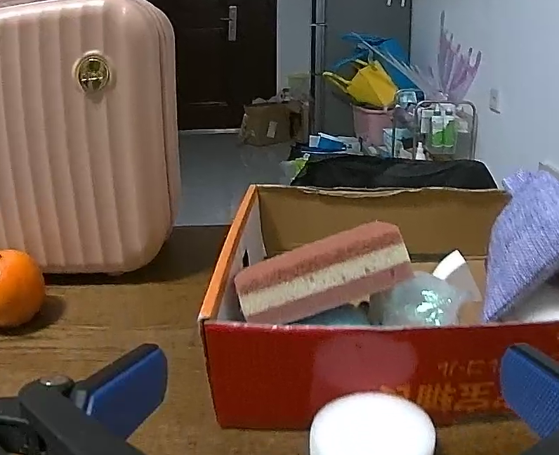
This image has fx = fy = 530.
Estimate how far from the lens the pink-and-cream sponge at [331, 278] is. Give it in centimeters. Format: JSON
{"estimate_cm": 28.7}

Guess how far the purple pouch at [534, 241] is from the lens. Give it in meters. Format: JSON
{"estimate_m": 0.278}

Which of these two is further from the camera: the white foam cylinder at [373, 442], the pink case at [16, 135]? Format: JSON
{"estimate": "pink case"}

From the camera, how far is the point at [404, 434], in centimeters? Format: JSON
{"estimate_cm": 22.2}

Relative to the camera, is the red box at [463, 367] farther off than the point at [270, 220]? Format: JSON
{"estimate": false}

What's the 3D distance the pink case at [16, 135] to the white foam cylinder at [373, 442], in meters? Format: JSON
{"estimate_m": 0.342}

